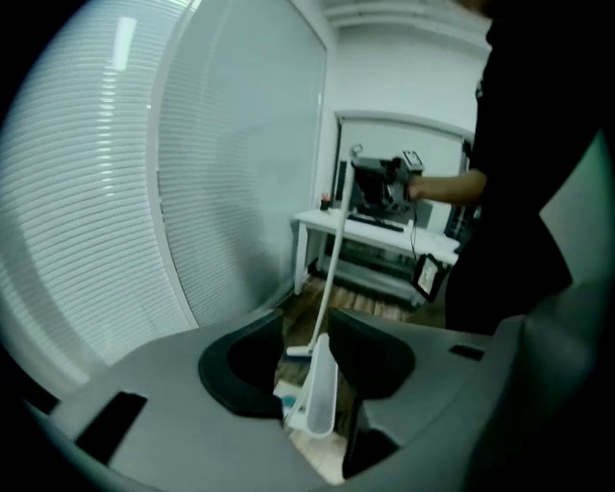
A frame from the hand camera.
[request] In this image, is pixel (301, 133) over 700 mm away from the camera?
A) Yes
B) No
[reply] A
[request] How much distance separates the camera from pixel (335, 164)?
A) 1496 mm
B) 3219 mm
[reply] A
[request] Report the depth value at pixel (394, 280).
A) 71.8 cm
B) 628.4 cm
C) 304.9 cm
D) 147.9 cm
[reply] D
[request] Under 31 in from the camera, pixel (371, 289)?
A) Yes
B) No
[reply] B
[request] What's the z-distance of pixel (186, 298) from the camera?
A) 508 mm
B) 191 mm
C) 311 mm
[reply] A
